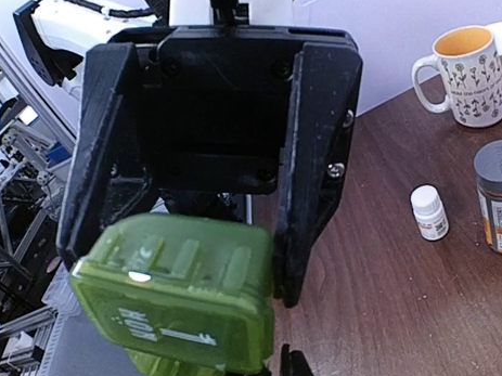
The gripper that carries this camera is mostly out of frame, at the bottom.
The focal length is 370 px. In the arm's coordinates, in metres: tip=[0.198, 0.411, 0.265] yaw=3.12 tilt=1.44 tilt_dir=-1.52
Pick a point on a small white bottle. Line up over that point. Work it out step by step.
Small white bottle: at (427, 208)
Where the gripper would land: (269, 365)
Error right in the image ≈ 0.083 m
Error up in the image ≈ 0.225 m
Image right, in the arm's axes = (cos(yaw), sin(yaw)) = (cos(3.12), sin(3.12)) = (-1.000, 0.022)
Image up, in the arm's axes = (-sin(yaw), cos(yaw)) = (-0.022, -1.000)
Move = error right * image right + error up * image up = 0.083 * (-1.000, 0.022) + 0.225 * (-0.022, -1.000) = (-0.088, -0.223) m
New position = tip + move = (0.198, 0.411) + (-0.088, -0.223) = (0.110, 0.188) m
Length of the move = sqrt((-0.088)^2 + (-0.223)^2) = 0.240 m
Lined up already (within 0.02 m)? 0.240 >= 0.02, so no
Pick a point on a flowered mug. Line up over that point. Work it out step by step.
Flowered mug: at (466, 60)
Where the gripper would land: (269, 365)
Error right in the image ≈ 0.214 m
Error up in the image ≈ 0.351 m
Image right, in the arm's axes = (cos(yaw), sin(yaw)) = (cos(3.12), sin(3.12)) = (-1.000, 0.022)
Image up, in the arm's axes = (-sin(yaw), cos(yaw)) = (-0.022, -1.000)
Move = error right * image right + error up * image up = 0.214 * (-1.000, 0.022) + 0.351 * (-0.022, -1.000) = (-0.222, -0.346) m
New position = tip + move = (0.198, 0.411) + (-0.222, -0.346) = (-0.024, 0.065) m
Length of the move = sqrt((-0.222)^2 + (-0.346)^2) = 0.411 m
Lined up already (within 0.02 m)? 0.411 >= 0.02, so no
